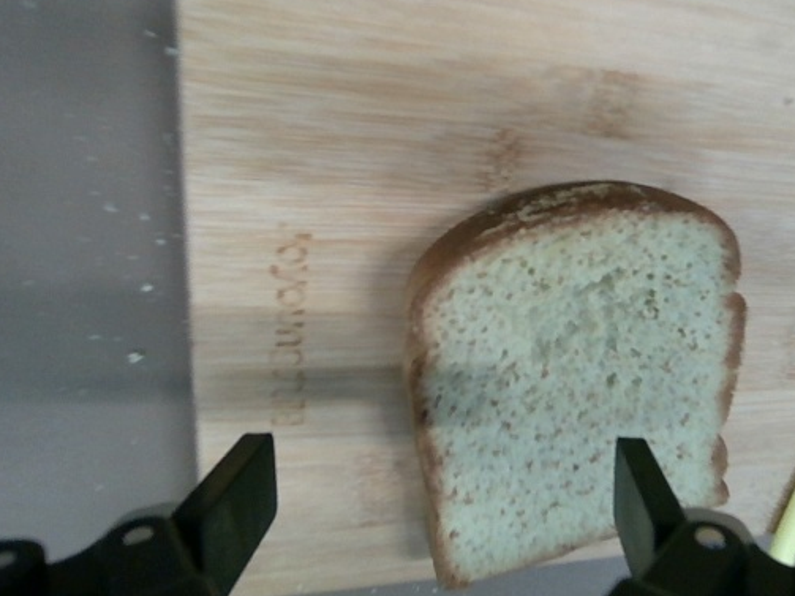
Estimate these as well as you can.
- TCP vertical move in camera frame for the wooden board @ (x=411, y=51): up
